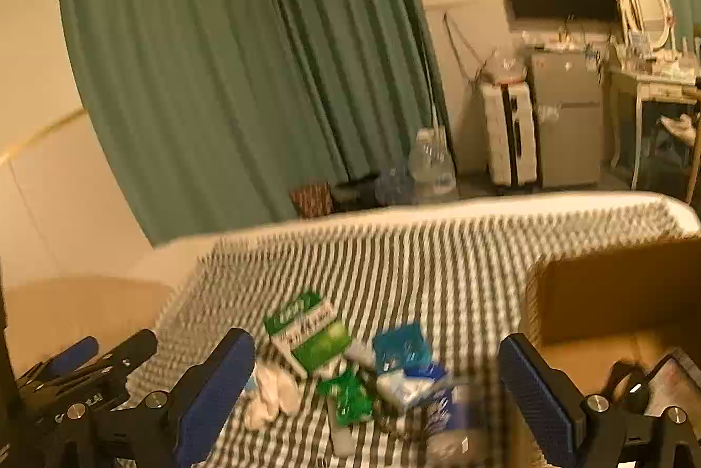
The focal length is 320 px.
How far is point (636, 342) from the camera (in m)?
0.299
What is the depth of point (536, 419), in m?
0.076
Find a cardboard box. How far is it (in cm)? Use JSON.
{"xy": [638, 301], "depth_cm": 28.4}
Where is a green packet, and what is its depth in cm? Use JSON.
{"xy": [306, 330], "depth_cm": 40.4}
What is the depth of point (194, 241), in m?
0.882
